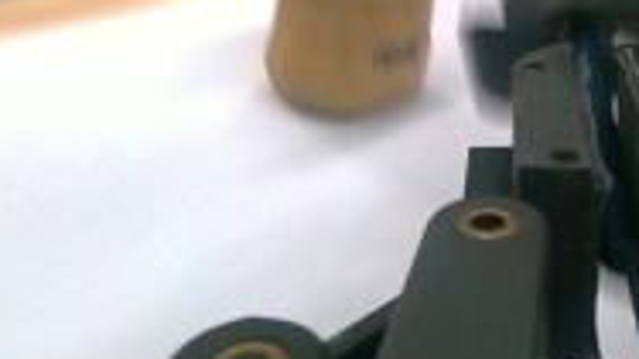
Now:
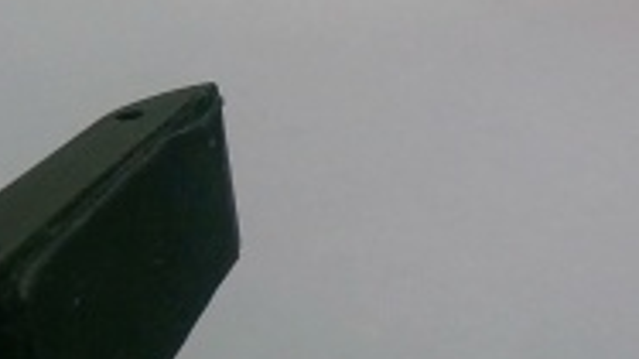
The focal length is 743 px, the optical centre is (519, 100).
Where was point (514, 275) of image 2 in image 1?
out of view
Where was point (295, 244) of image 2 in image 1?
out of view
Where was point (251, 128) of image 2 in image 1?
out of view
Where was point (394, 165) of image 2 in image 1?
out of view
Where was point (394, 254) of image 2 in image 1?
out of view
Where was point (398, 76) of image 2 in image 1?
out of view
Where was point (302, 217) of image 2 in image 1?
out of view
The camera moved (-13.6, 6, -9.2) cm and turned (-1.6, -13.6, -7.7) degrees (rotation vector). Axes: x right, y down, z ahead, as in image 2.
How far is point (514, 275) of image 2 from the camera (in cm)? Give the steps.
Match in image 1: out of view, so can't triangulate
Estimated depth: about 23.0 cm
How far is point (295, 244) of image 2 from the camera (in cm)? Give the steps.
Match in image 1: out of view, so can't triangulate
Estimated depth: about 22.4 cm
